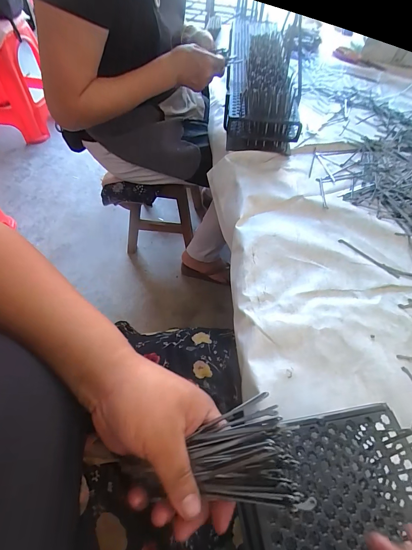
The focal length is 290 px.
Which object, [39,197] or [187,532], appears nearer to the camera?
[187,532]

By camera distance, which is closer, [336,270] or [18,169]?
[336,270]

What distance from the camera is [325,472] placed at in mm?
233

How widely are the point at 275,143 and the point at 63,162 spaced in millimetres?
1111

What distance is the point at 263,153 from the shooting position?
0.636 metres

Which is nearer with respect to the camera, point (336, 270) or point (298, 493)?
point (298, 493)

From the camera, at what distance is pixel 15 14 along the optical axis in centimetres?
116.4

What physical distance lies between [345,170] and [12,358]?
0.673m

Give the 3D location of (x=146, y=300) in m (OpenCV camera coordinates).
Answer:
(-0.219, 0.093, 1.068)

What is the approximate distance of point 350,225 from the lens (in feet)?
1.744

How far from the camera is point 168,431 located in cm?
20.0

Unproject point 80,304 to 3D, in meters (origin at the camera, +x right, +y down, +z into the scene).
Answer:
(-0.113, 0.026, 0.264)

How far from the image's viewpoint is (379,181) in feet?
1.976

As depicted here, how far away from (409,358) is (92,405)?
395 mm

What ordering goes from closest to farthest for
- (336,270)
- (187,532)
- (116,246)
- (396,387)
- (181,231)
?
(187,532) → (396,387) → (336,270) → (181,231) → (116,246)

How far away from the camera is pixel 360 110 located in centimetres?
81.4

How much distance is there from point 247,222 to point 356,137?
1.394ft

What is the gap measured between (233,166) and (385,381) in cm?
47.2

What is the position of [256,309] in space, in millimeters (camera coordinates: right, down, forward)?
(73, 50, 425)

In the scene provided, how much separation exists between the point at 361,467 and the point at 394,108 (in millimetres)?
968

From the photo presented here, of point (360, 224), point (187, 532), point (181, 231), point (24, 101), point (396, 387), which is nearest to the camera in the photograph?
point (187, 532)

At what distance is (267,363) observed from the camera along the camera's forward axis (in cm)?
38.0

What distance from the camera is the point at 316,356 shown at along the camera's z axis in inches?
15.32
